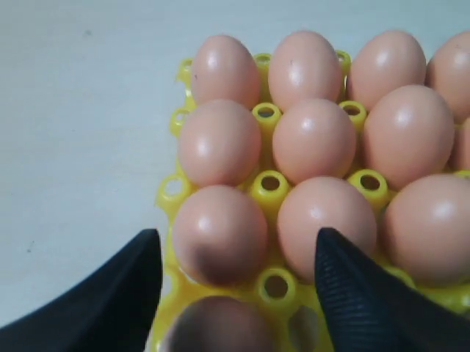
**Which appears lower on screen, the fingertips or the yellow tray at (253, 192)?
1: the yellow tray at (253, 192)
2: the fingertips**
2: the fingertips

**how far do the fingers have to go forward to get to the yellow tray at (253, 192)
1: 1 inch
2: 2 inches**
2: 2 inches

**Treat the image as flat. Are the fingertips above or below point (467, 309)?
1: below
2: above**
2: above

